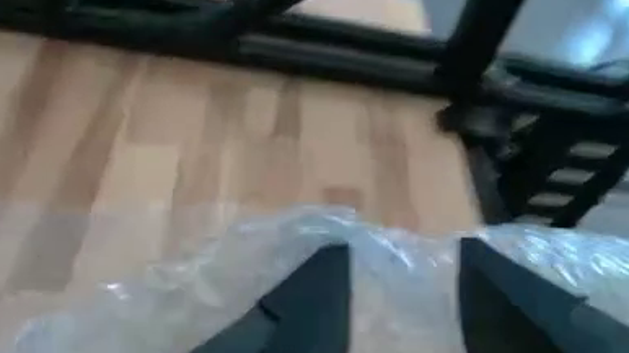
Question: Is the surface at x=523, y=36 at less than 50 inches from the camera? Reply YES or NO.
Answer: NO.

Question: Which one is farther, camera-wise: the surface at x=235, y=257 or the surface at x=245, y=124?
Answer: surface at x=245, y=124

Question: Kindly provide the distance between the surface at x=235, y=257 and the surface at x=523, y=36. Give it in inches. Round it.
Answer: 84

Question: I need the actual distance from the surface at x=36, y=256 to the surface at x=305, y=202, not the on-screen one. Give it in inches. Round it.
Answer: 7

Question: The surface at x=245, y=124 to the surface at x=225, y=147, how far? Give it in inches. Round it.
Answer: 1

